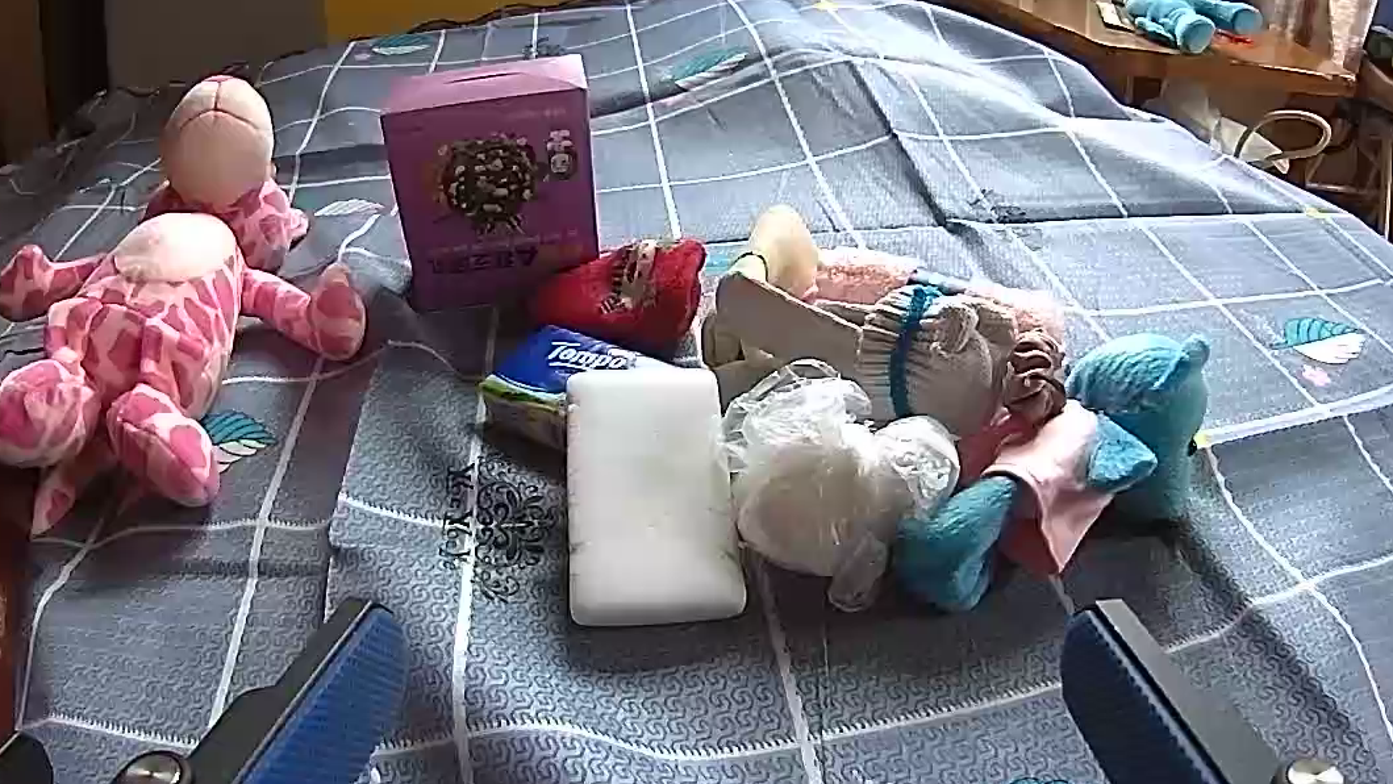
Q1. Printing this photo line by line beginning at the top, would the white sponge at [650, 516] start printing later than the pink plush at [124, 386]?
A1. Yes

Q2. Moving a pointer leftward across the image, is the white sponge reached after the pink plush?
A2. No

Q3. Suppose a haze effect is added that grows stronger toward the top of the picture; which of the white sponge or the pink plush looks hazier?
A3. The pink plush

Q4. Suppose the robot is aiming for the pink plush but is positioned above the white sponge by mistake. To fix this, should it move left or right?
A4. Left

